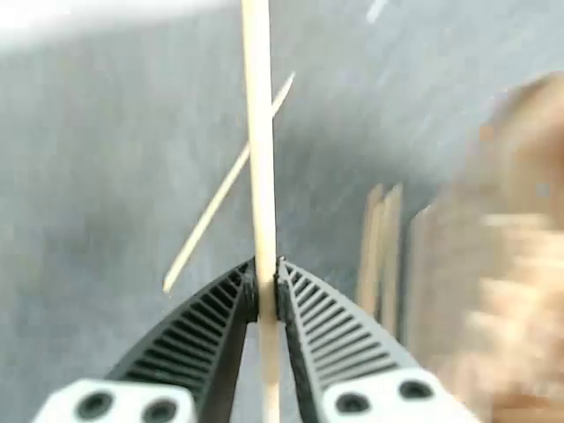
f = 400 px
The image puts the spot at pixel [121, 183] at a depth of 33.6 cm.
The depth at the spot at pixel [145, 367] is 8.7 cm.
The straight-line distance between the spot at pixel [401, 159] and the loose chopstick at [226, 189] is 13.8 cm.
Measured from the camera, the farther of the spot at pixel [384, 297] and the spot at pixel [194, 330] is the spot at pixel [384, 297].
